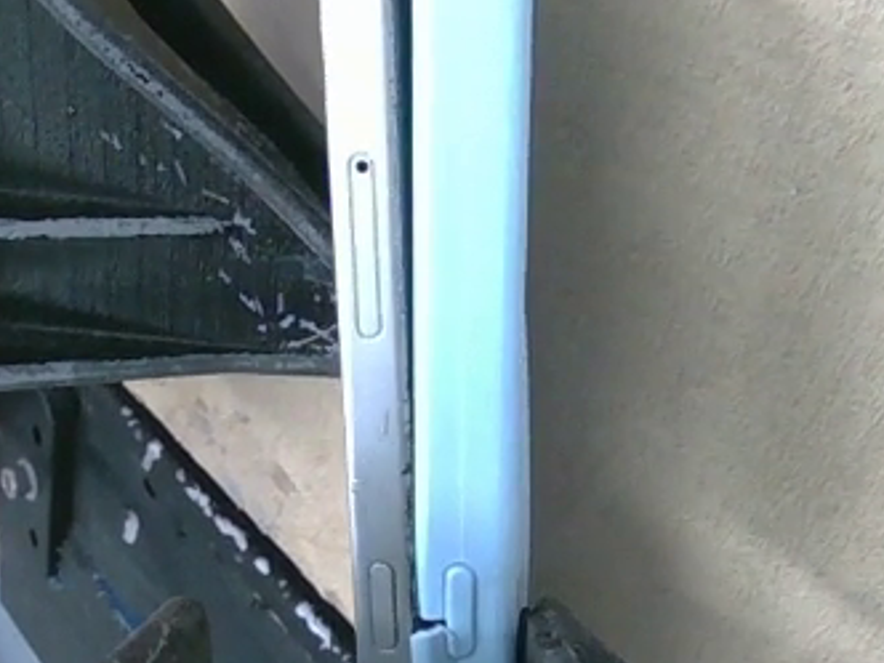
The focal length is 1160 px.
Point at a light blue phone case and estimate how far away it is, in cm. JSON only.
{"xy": [459, 177], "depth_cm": 11.9}
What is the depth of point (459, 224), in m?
0.12
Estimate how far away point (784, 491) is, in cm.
16.0
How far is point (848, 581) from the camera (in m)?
0.15
